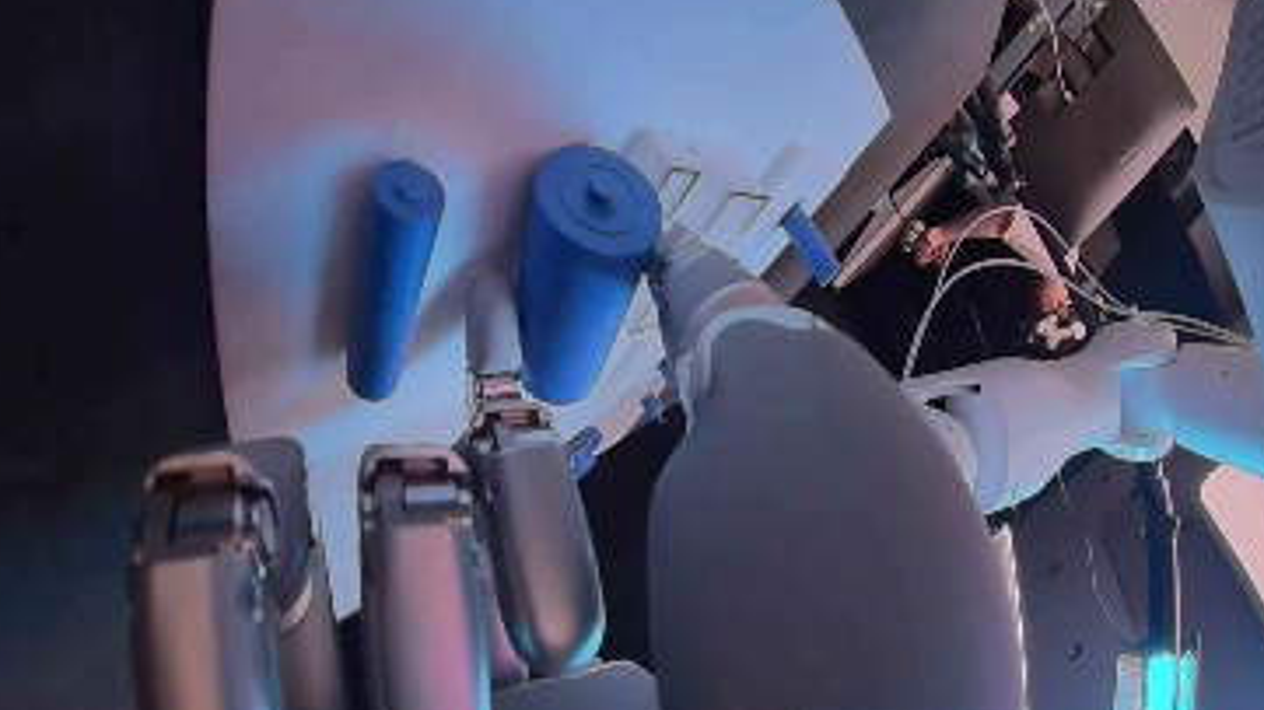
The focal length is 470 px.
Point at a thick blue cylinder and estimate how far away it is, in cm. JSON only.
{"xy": [404, 208], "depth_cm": 7.8}
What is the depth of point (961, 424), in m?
0.336
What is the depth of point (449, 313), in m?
0.135
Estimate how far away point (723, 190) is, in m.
0.152
